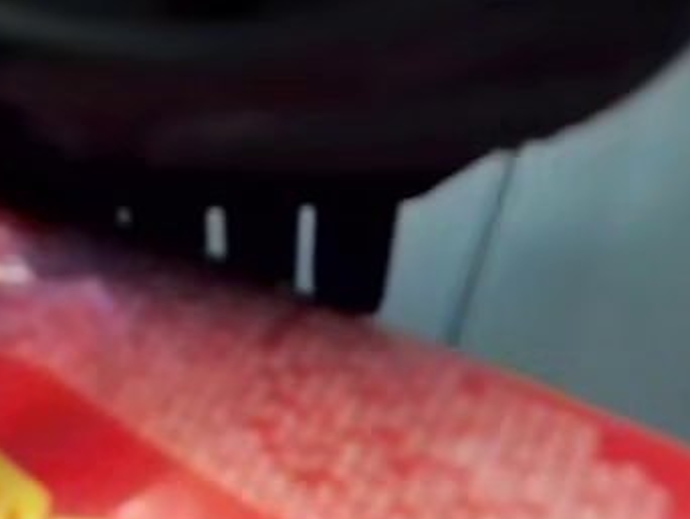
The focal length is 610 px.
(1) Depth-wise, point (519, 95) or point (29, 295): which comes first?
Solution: Point (519, 95)
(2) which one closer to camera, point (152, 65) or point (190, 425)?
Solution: Point (152, 65)
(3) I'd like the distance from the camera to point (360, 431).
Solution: 2.8 inches
